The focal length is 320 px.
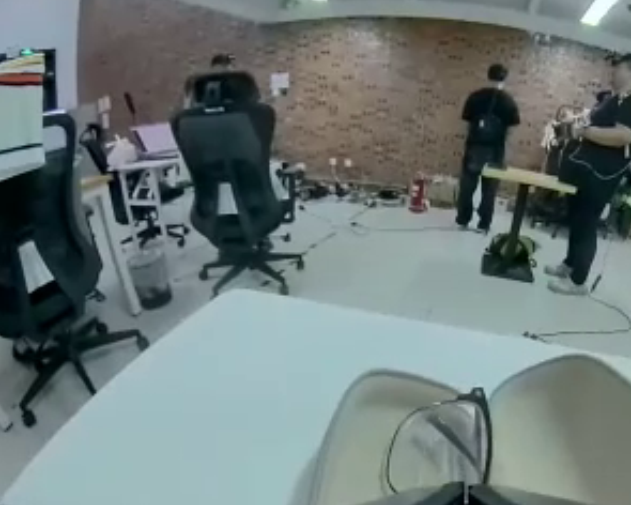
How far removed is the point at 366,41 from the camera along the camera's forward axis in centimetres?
425.3

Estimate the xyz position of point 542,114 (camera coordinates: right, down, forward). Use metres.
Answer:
(2.528, -1.859, 3.297)

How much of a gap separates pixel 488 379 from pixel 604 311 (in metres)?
2.13

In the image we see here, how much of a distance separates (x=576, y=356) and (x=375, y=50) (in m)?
4.95

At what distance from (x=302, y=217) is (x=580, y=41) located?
12.645ft

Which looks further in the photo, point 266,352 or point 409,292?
point 409,292

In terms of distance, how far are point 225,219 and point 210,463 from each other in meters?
1.71

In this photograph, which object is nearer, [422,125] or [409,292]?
[409,292]

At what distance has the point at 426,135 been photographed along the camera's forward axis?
4.10 m

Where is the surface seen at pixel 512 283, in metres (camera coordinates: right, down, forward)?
(1.300, 0.171, 1.929)

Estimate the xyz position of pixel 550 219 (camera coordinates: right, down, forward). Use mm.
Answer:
(2520, -499, 3027)

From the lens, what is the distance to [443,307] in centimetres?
172.0

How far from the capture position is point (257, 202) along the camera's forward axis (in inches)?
70.08

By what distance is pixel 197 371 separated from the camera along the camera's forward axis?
0.23m

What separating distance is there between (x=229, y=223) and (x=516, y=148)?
11.459ft

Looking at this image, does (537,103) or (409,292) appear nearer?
(409,292)

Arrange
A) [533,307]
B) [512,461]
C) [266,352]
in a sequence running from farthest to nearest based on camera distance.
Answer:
[533,307], [266,352], [512,461]

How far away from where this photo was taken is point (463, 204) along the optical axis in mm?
3002

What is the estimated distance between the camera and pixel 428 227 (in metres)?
3.10

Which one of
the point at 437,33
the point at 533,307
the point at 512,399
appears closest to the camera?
the point at 512,399

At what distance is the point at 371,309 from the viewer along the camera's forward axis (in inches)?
69.33

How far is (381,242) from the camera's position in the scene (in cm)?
273.5

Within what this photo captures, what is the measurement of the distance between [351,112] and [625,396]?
4891 millimetres
